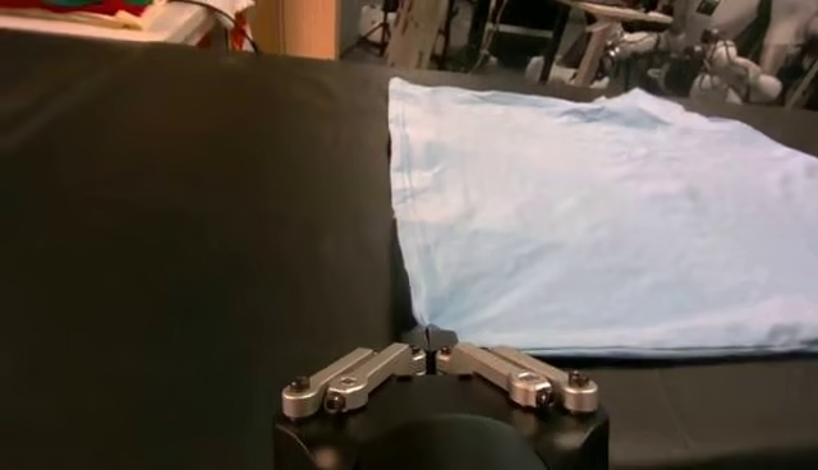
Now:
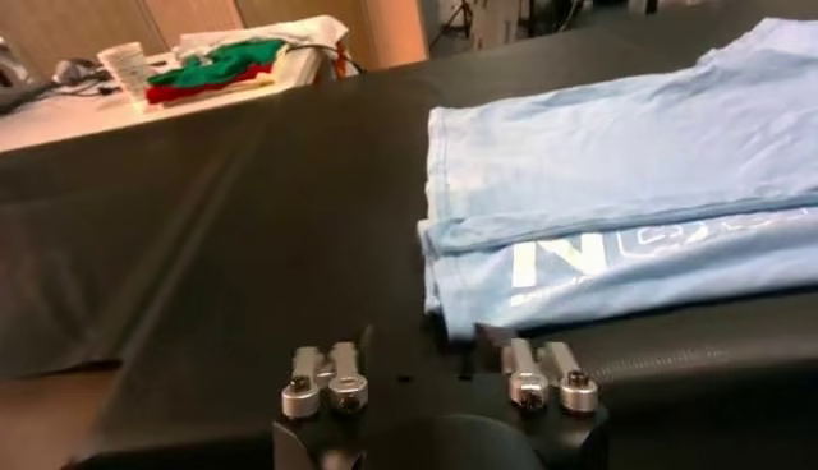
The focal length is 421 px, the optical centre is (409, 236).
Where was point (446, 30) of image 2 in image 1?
[362, 42]
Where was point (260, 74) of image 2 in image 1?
[123, 13]
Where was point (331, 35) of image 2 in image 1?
[232, 3]
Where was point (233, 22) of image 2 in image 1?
out of view
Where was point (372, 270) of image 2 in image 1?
[198, 285]
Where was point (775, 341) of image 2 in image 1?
[620, 436]
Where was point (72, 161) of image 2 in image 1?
out of view
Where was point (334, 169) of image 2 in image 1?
[186, 148]
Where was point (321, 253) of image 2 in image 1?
[134, 251]
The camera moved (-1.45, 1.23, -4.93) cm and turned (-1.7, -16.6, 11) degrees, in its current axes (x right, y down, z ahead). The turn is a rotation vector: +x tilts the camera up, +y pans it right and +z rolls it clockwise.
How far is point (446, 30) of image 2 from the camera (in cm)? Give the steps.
In image 1: (362, 42)
Lens distortion: small
Corrected for the turn = (362, 42) rotated by (1.7, 16.6, -11) degrees = (446, 28)
Disparity in y = 28 - 30 = -2 px, too small to triangulate
Depth ≈ 357.5 cm
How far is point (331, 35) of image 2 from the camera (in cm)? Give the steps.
In image 1: (232, 3)
Lens distortion: small
Corrected for the turn = (232, 3) rotated by (1.7, 16.6, -11) degrees = (323, 32)
Disparity in x = 323 - 331 = -8 px, too small to triangulate
Depth ≈ 106.5 cm
